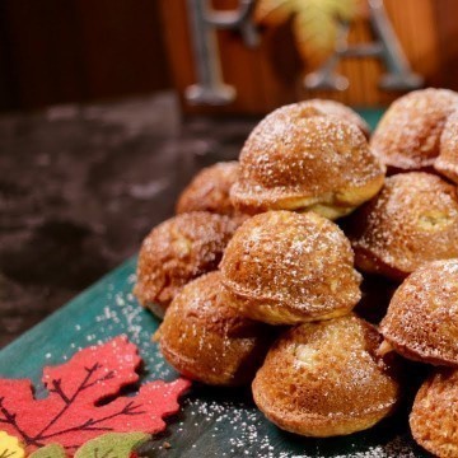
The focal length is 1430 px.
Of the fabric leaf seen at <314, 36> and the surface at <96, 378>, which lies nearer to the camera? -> The surface at <96, 378>
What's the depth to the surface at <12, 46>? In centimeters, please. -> 114.4 cm
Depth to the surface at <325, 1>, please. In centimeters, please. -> 86.5 cm
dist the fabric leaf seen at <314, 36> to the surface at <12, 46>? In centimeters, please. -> 37.9 cm
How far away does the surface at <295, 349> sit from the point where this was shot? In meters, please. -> 0.525 m
